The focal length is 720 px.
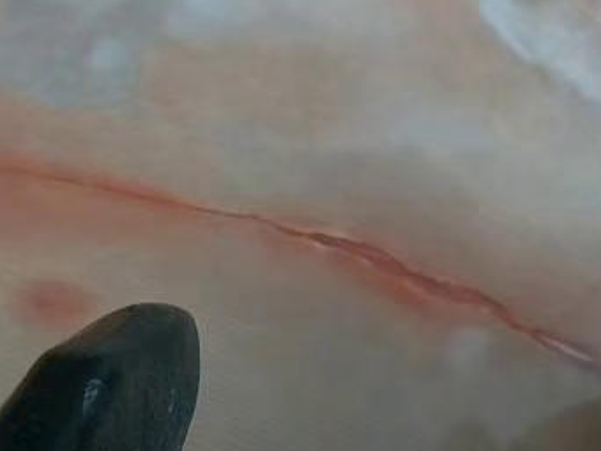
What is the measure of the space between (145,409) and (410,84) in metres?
0.11

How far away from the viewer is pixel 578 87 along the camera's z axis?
17.6 cm

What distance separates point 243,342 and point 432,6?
0.331ft

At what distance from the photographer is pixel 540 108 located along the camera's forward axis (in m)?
0.17

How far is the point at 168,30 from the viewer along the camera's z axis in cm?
16.6

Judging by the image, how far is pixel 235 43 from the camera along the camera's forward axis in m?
0.17

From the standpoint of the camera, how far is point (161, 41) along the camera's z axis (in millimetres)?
165

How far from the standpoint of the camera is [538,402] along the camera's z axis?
136mm

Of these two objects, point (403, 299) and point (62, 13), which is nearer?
point (403, 299)

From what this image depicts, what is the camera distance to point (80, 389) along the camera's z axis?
0.07 m

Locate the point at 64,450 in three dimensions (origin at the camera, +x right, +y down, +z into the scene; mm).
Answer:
(-21, 20, 63)

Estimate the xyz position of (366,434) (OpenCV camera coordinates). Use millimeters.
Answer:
(12, 39, 129)

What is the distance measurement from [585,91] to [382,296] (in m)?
0.08

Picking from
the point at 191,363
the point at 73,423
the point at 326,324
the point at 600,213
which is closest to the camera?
the point at 73,423

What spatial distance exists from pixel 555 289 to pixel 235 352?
0.07m

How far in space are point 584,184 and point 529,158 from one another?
14mm

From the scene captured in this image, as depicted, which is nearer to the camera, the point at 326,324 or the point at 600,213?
the point at 326,324

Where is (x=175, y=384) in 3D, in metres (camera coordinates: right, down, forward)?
(-0.016, 0.021, 0.093)

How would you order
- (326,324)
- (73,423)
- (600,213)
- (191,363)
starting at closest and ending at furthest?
(73,423)
(191,363)
(326,324)
(600,213)

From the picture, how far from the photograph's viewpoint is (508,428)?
0.435 ft

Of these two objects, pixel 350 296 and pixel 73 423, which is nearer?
pixel 73 423

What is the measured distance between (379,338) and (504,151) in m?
0.06

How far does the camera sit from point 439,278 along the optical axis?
14.6 centimetres
